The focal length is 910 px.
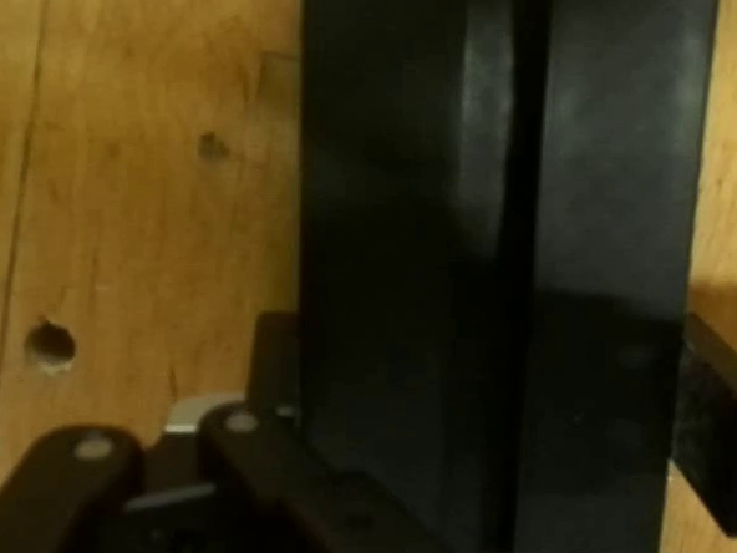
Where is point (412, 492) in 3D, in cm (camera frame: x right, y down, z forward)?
(0.7, 3.5, 15.1)

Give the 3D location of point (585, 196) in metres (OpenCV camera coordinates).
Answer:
(0.032, -0.012, 0.139)

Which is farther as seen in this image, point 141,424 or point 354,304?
point 141,424

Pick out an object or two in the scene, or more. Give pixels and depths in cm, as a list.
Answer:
- black bar (381, 156): 13.6 cm

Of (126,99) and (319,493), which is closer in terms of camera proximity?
(319,493)

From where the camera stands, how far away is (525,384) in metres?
0.148

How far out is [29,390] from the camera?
0.554ft

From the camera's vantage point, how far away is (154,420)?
0.563ft

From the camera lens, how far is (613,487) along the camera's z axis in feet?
0.507

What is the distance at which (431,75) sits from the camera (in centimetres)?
13.2

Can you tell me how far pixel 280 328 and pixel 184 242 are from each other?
0.026 meters

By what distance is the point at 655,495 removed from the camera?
0.510 feet

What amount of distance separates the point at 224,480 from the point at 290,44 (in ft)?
0.256

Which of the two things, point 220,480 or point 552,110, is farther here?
point 552,110

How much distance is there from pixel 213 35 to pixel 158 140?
0.068 feet

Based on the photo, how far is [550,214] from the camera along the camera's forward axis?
140 mm

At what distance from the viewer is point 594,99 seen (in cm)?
13.4
